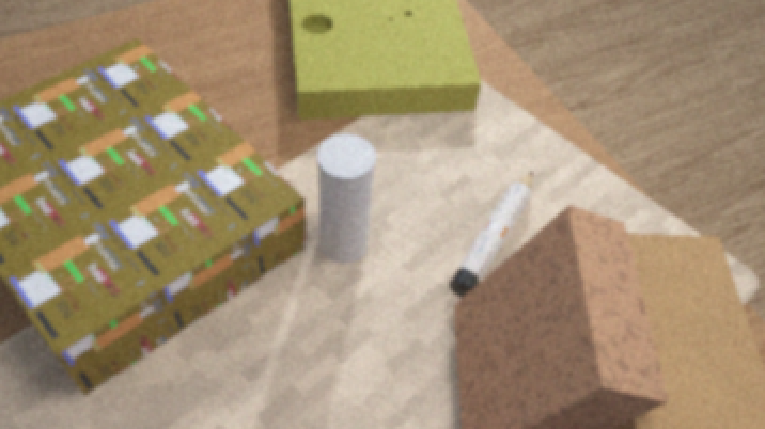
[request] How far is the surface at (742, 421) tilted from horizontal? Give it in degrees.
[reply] 0 degrees
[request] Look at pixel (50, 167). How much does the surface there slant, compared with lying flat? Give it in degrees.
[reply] 0 degrees
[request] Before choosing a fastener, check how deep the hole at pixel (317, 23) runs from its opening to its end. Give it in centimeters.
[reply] 1.1 cm
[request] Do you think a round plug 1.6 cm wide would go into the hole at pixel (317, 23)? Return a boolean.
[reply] true
